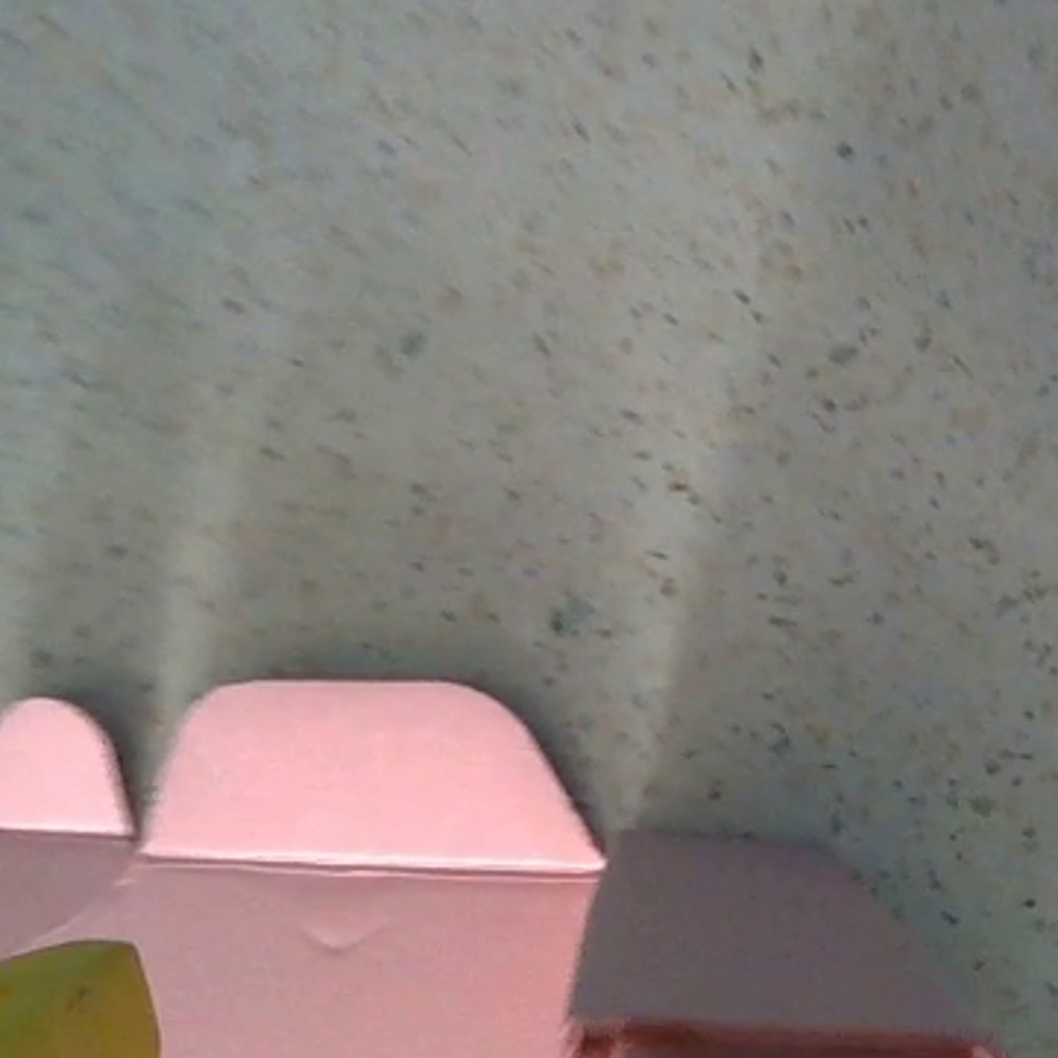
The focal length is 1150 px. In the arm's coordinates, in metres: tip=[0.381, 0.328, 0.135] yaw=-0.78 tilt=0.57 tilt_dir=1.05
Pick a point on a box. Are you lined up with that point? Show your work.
Box: at (388, 1000)
Where the gripper would land: (750, 816)
Error right in the picture ≈ -0.071 m
Error up in the picture ≈ -0.036 m
Picture right, in the arm's axes = (cos(yaw), sin(yaw)) = (cos(-0.78), sin(-0.78)) = (0.711, -0.703)
Picture up, in the arm's axes = (-sin(yaw), cos(yaw)) = (0.703, 0.711)
Move = error right · picture right + error up · picture up = -0.071 · (0.711, -0.703) + (-0.036) · (0.703, 0.711) = (-0.076, 0.024) m
Goal = tip + move = (0.381, 0.328) + (-0.076, 0.024) = (0.305, 0.352) m
Distance to move = √((-0.076)² + 0.024²) = 0.080 m
Lined up (within 0.02 m)? 0.080 ≥ 0.02, so no
